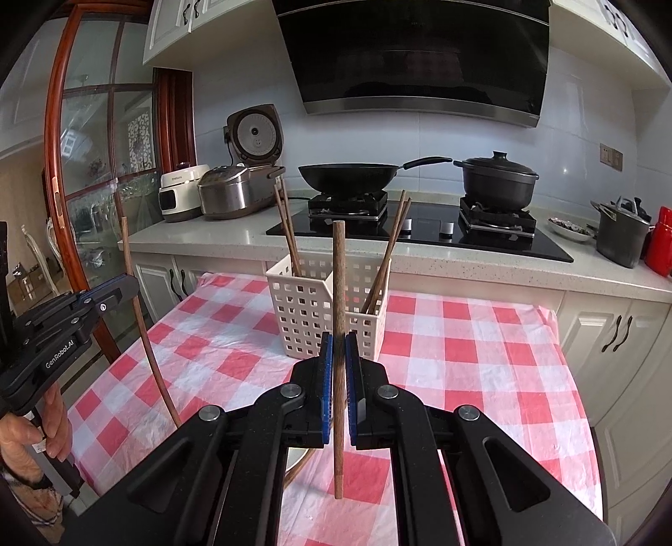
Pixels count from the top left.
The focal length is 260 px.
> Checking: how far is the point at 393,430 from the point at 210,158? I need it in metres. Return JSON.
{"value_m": 1.503}
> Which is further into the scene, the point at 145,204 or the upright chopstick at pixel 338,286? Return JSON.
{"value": "point at 145,204"}
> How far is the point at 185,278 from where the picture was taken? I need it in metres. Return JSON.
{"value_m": 0.773}
